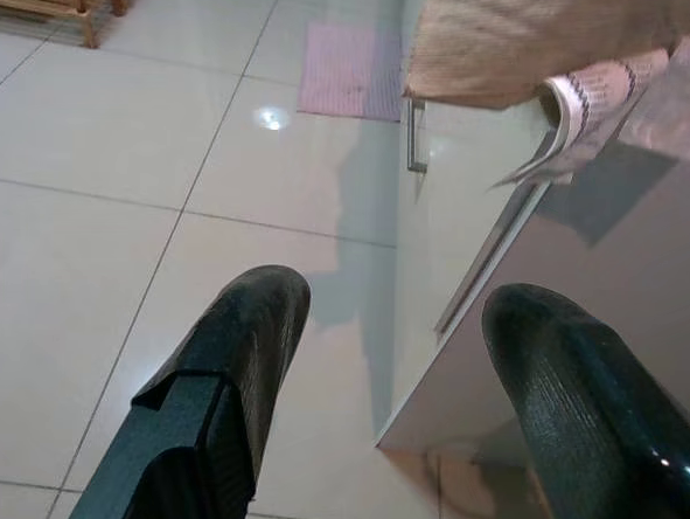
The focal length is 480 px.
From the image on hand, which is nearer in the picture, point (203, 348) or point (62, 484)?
point (203, 348)

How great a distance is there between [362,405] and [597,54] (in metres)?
0.727

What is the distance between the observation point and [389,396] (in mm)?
839

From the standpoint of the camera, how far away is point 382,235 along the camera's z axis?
41.42 inches

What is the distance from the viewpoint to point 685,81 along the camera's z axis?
0.702ft

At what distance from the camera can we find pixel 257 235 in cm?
100.6

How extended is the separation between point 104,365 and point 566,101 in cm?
82.7

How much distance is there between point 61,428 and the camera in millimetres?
729

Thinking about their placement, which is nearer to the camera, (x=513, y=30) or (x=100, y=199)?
(x=513, y=30)

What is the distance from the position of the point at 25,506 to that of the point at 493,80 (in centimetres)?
80.6

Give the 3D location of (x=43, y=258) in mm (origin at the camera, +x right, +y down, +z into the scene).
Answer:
(-572, -1, 897)

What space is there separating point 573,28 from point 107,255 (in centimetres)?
92.8

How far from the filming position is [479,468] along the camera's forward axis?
802 mm

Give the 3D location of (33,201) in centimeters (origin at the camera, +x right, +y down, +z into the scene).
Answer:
(-63.8, -11.8, 96.8)

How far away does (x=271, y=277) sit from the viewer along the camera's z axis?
0.092 m

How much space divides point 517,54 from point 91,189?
1027 millimetres

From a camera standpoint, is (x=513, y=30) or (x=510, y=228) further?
(x=510, y=228)

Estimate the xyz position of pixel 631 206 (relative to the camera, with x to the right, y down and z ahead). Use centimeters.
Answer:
(19.5, -3.6, 31.4)

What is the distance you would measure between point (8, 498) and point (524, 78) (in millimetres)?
827

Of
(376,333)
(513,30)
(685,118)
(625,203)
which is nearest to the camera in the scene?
(513,30)

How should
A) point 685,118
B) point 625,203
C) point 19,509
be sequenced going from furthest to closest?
point 19,509
point 625,203
point 685,118

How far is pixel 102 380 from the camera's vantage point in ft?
2.576

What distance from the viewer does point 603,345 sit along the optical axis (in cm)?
6.8
